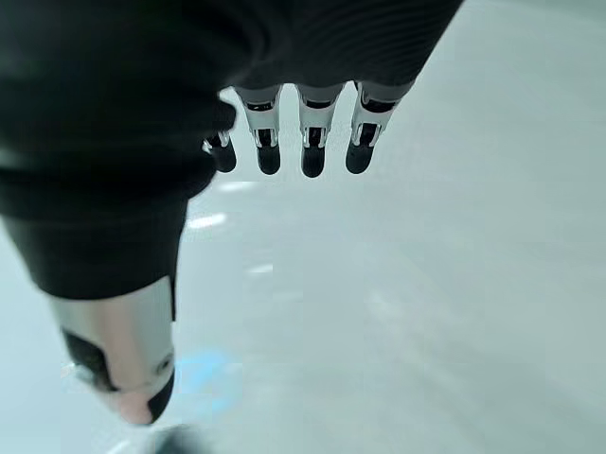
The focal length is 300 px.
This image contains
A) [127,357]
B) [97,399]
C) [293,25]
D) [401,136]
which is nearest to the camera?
[293,25]

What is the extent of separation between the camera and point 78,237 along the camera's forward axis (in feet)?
0.214

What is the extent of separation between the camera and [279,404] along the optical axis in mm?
258

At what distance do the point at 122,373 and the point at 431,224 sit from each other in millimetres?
288

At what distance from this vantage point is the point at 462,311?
0.256 meters

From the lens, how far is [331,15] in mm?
67

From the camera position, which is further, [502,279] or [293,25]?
[502,279]

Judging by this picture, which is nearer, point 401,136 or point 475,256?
point 475,256

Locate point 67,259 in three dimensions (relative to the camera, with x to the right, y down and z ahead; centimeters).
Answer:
(-5.2, 0.4, 7.1)

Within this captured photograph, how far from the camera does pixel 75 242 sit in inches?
2.62

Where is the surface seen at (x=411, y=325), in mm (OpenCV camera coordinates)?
(107, 74, 260)

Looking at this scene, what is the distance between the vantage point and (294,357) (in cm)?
27.2

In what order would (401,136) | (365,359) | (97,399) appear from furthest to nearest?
(401,136), (97,399), (365,359)

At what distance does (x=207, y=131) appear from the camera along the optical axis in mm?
65

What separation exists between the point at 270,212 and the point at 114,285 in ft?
0.917

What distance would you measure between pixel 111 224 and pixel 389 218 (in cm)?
28.8

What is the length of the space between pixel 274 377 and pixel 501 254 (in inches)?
9.12

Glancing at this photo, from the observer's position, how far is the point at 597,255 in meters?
0.249

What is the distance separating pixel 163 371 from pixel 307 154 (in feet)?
0.483

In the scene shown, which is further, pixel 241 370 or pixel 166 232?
pixel 241 370

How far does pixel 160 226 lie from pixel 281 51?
52 millimetres

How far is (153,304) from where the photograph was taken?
0.291 feet

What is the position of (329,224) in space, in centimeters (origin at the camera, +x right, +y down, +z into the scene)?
(4.5, -1.8, 32.6)
